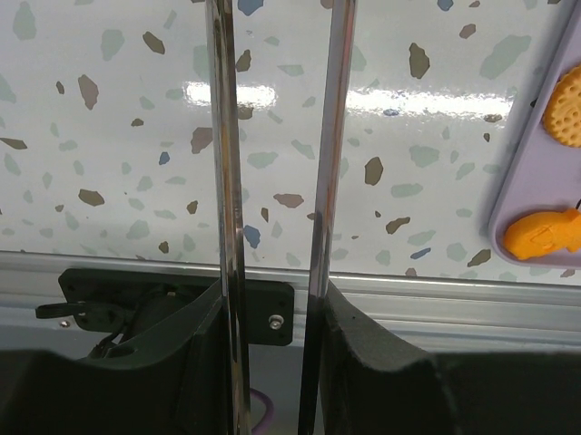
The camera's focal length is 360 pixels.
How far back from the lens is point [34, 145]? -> Approximately 24.1 centimetres
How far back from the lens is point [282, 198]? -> Approximately 25.3 centimetres
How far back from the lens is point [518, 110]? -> Approximately 21.0 centimetres
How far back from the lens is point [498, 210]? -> Approximately 23.7 centimetres
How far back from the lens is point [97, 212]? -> Approximately 26.9 centimetres
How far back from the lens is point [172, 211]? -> Approximately 26.4 centimetres
